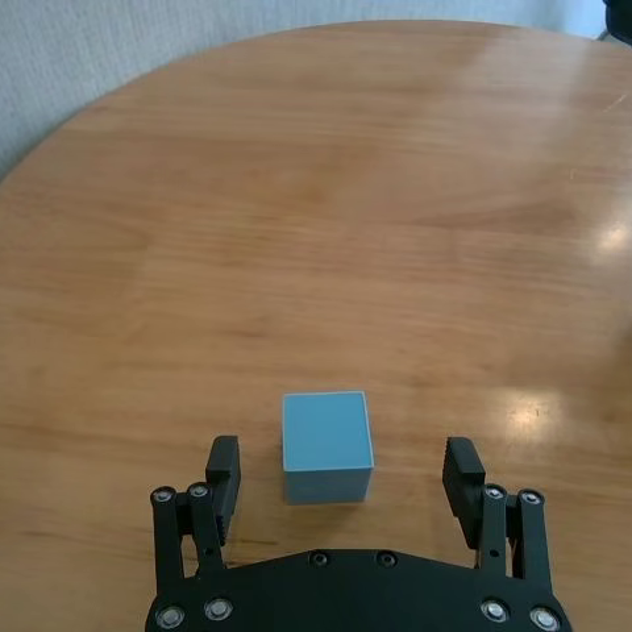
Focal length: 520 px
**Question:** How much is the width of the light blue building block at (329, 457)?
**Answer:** 3.0 centimeters

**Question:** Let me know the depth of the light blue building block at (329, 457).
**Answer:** 17.4 centimeters

